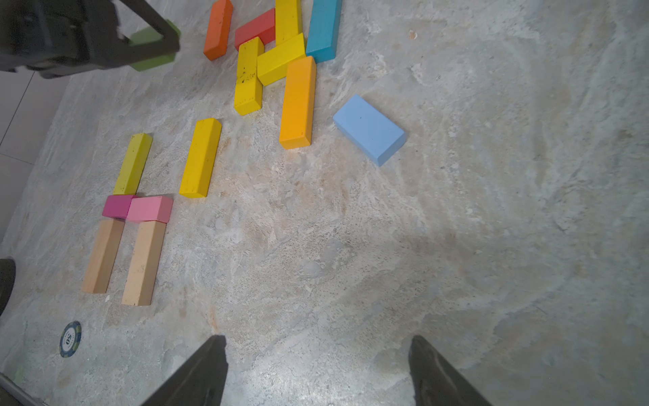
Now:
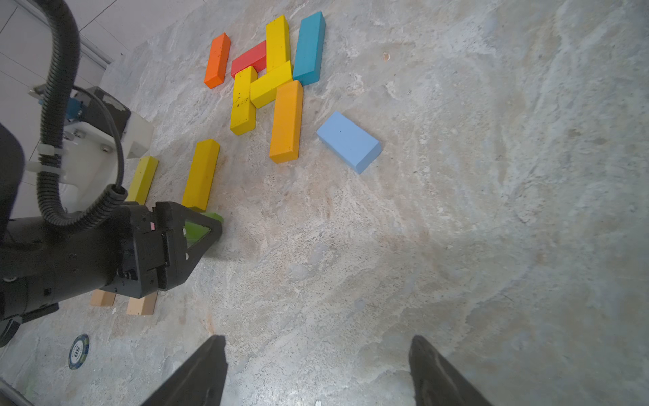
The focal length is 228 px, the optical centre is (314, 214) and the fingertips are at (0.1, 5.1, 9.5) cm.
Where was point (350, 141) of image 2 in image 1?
[371, 129]
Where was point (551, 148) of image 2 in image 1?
[597, 150]
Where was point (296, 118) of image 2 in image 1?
[309, 99]
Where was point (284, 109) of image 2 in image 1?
[296, 88]
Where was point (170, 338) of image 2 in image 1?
[170, 330]
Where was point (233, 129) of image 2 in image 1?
[237, 108]
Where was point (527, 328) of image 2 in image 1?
[561, 342]
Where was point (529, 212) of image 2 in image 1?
[569, 220]
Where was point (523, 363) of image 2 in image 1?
[554, 379]
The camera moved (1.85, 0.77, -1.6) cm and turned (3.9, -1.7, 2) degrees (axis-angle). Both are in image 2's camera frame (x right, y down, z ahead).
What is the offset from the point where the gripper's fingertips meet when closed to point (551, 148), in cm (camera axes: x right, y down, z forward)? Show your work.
Same point in image 1: (597, 150)
Lens distortion: small
Without the rotation = (597, 150) rotated by (-3.9, 1.7, -2) degrees = (607, 154)
Disparity in x = 607 − 551 = 56 px
Pixels from centre = 607 − 314 = 293 px
Depth = (focal length × move right − pixels from centre × move ahead) ÷ disparity = (228 × 1.85 − 293 × (-1.6)) ÷ 56 = (421.8 − (-468.8)) ÷ 56 = 890.6 ÷ 56 = 15.9 cm
Right of the camera ≈ 16.6 cm
Down from the camera ≈ -4.3 cm
Offset = (right, down, depth) − fingertips = (16.6, -4.3, 15.9) − (0.1, 5.1, 9.5) = (16.5, -9.4, 6.4) cm
Would the fingertips close on that exact spot? no
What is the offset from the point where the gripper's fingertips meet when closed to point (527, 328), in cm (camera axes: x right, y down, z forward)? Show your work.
Same point in image 1: (561, 342)
Lens distortion: small
Without the rotation = (561, 342) rotated by (-3.9, 1.7, -2) degrees = (592, 359)
Disparity in x = 592 − 527 = 65 px
Pixels from centre = 592 − 314 = 278 px
Depth = (focal length × move right − pixels from centre × move ahead) ÷ disparity = (228 × 1.85 − 278 × (-1.6)) ÷ 65 = (421.8 − (-444.8)) ÷ 65 = 866.6 ÷ 65 = 13.3 cm
Right of the camera ≈ 12.5 cm
Down from the camera ≈ 6.2 cm
Offset = (right, down, depth) − fingertips = (12.5, 6.2, 13.3) − (0.1, 5.1, 9.5) = (12.4, 1.1, 3.8) cm
Would the fingertips close on that exact spot? no
